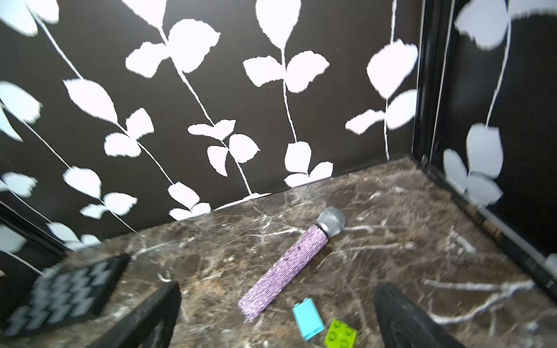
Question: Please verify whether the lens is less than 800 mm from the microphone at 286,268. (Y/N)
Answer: Y

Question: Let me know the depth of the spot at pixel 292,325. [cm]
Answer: 30.1 cm

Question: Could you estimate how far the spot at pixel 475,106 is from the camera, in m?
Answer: 0.340 m

